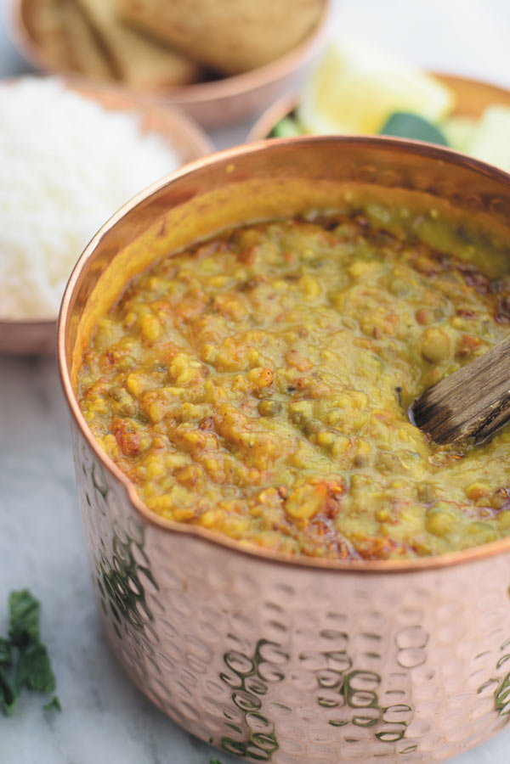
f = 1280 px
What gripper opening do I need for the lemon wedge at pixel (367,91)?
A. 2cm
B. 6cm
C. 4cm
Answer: C. 4cm
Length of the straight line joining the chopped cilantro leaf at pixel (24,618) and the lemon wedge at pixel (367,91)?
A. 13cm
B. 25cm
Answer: B. 25cm
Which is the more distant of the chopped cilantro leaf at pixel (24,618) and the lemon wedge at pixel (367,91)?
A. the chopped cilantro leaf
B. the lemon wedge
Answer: B. the lemon wedge
